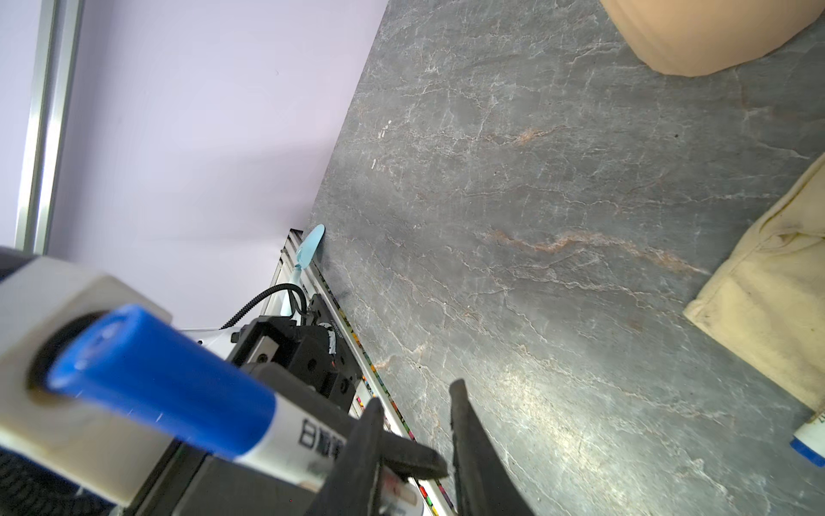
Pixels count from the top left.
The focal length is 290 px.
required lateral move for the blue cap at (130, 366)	Left.
